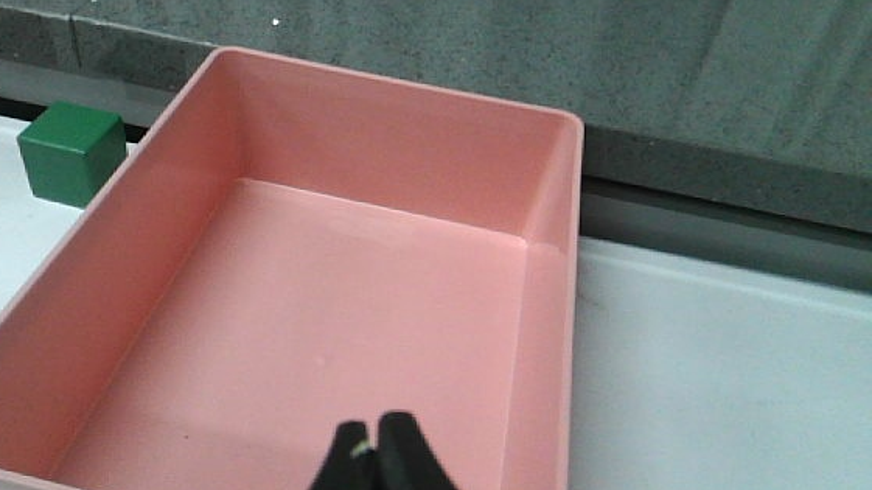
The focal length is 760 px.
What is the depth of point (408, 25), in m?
0.57
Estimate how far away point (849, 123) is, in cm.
52.1
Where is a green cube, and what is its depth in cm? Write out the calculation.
Position in the image: (72, 148)
Edges: (59, 200), (80, 106)
Size in pixels = sqrt((80 - 59)^2 + (200 - 106)^2) = 96 px
Physical size: about 6.6 cm
Distance = focal length * physical size / size in pixels = 760 * 6.6 / 96 = 52.2 cm
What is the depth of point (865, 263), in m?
0.53
